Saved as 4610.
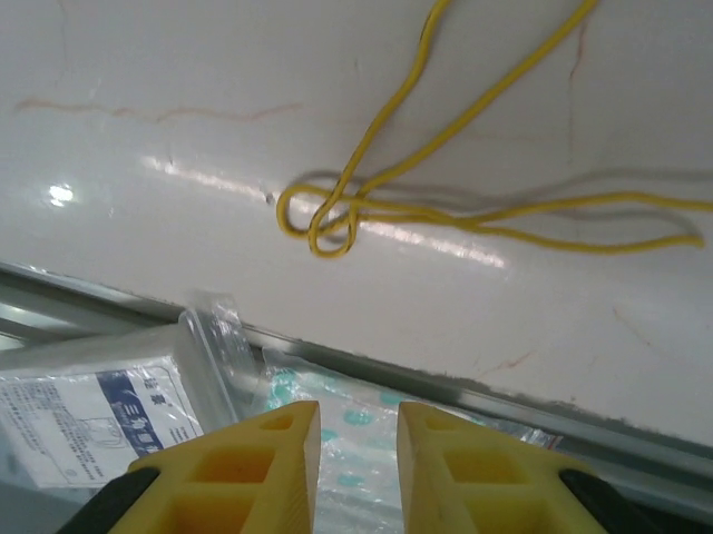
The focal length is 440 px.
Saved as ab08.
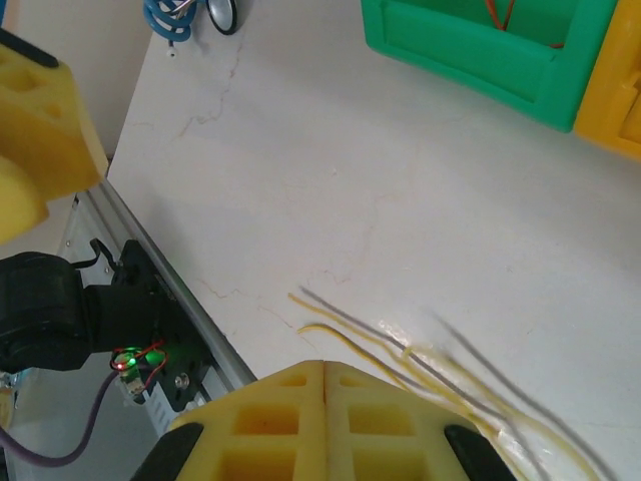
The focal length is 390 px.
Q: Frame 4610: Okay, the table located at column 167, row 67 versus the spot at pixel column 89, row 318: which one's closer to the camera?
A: table located at column 167, row 67
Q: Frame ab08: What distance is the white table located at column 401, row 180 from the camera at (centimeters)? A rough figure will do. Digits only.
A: 23
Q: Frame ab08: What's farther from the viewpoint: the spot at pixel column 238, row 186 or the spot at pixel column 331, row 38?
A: spot at pixel column 238, row 186
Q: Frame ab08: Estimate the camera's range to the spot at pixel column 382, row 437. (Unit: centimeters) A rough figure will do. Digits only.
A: 6
